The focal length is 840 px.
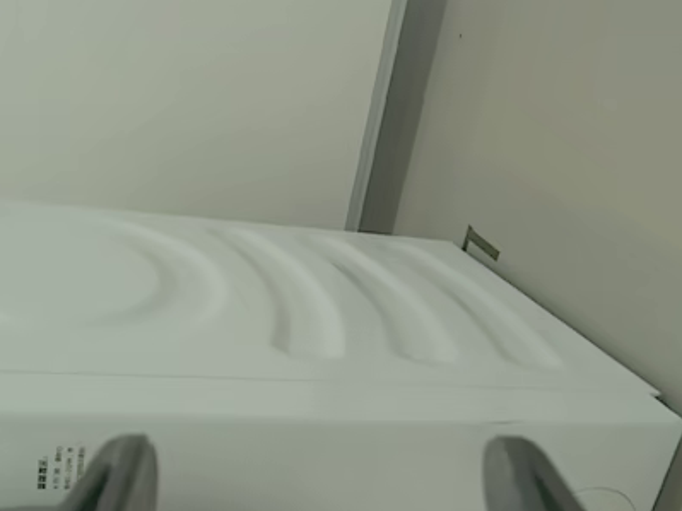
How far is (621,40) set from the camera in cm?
82.1

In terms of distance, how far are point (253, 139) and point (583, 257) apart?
1.476ft

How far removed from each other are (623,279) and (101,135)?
0.61 m

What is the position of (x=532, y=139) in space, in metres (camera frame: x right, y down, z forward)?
(0.196, -0.116, 0.943)

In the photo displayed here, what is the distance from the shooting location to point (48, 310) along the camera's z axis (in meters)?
0.60

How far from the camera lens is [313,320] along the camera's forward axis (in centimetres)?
69.3

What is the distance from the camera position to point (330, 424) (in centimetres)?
52.0

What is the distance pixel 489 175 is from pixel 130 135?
1.373ft

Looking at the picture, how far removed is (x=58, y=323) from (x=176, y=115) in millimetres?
509

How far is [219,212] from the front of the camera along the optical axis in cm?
109.5

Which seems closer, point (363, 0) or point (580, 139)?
point (580, 139)

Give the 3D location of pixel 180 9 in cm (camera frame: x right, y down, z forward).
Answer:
(-18.2, -26.9, 101.9)

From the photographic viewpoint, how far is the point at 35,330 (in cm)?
56.1

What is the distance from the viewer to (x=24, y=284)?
0.64 meters

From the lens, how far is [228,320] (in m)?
0.66

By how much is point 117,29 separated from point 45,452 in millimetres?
643

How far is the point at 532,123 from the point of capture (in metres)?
0.95

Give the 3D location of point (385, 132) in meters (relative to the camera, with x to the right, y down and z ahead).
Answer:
(0.057, -0.162, 1.227)

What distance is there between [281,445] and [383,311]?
0.25 metres
